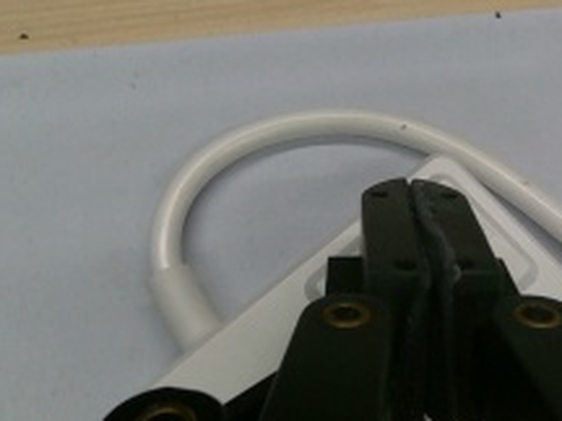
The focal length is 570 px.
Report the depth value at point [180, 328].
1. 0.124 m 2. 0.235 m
1.
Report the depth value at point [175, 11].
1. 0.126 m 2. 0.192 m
2.
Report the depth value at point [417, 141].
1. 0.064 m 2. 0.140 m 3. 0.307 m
2.
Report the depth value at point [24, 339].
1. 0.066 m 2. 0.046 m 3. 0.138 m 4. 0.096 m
3.
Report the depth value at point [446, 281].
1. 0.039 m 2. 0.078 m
2.
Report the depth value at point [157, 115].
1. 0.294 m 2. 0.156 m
2.
